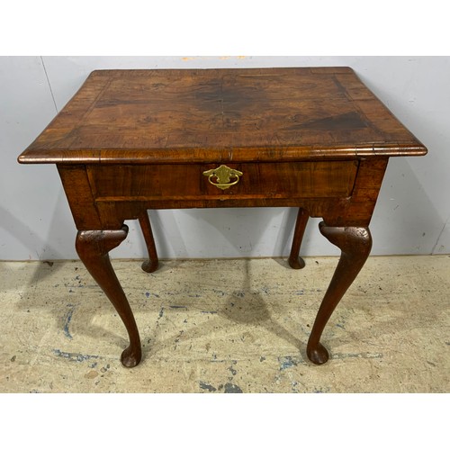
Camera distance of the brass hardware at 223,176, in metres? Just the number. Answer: 1.117
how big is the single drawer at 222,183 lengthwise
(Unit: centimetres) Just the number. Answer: 53.6
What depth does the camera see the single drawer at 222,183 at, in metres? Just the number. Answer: 1.127
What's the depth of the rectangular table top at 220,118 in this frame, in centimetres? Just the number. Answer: 119.5
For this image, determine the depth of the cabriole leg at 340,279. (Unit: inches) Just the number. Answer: 51.1
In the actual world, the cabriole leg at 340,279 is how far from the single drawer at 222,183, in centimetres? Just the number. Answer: 38.4
